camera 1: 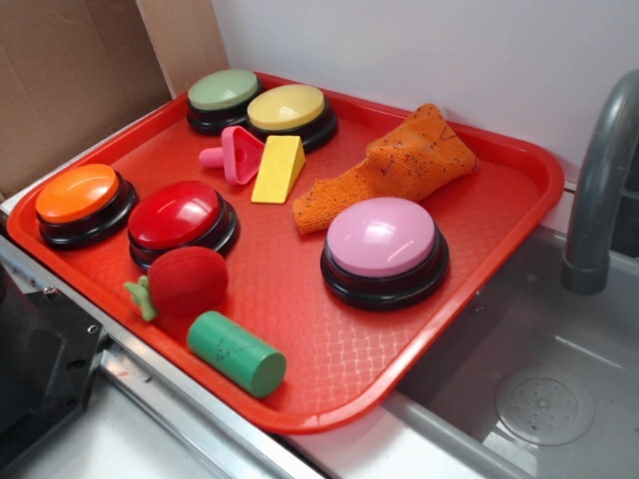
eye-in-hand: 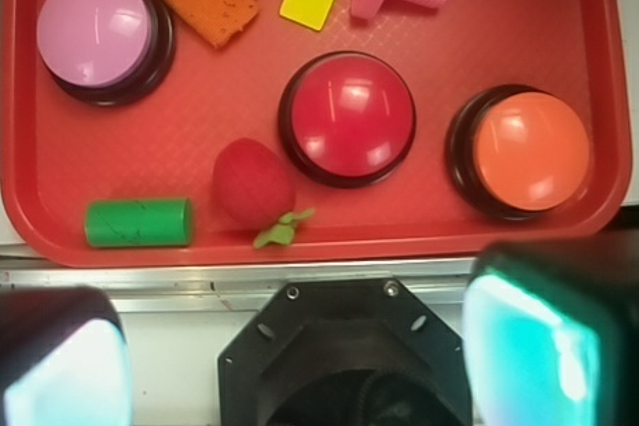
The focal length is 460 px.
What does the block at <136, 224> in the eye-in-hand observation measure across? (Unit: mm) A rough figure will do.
~28mm.
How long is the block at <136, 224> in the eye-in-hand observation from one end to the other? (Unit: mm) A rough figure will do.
~66mm.
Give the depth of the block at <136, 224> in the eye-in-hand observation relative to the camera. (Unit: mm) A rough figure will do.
~270mm.
